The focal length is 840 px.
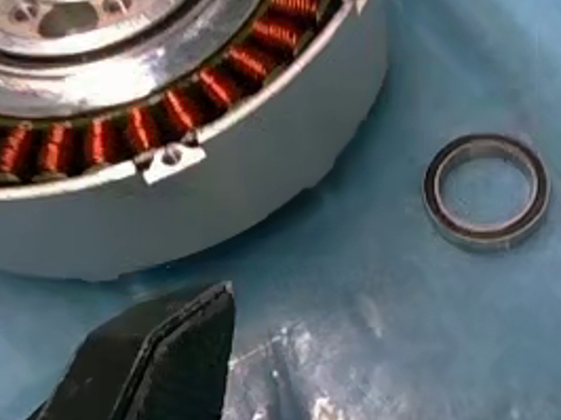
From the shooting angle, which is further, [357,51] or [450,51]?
[450,51]

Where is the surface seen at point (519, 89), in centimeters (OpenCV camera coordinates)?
(4.1, -2.1, 14.0)

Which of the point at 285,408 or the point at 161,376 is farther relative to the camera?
the point at 285,408

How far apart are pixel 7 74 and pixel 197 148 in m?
0.034

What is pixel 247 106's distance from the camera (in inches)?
4.25

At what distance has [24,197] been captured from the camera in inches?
4.20

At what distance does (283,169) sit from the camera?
120 mm

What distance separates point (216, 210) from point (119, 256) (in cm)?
1.6

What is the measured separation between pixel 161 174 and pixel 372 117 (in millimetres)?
48

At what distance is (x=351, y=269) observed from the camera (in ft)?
0.423

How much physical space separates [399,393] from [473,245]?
2.6 centimetres

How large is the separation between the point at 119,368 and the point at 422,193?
6.9 centimetres

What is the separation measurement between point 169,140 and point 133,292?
1.10 inches

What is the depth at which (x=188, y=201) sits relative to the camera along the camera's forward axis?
114mm

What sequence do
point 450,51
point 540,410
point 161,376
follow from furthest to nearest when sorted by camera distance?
1. point 450,51
2. point 540,410
3. point 161,376

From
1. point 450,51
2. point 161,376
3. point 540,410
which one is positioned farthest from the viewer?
point 450,51

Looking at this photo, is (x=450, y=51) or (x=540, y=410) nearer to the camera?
(x=540, y=410)

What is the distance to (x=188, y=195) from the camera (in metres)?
0.113

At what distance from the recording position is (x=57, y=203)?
0.355 feet

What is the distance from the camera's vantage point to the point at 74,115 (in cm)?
11.9

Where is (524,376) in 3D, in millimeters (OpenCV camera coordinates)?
(35, 24, 116)

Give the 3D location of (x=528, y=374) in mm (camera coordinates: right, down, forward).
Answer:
(36, 24, 116)

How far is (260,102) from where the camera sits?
10.8 cm
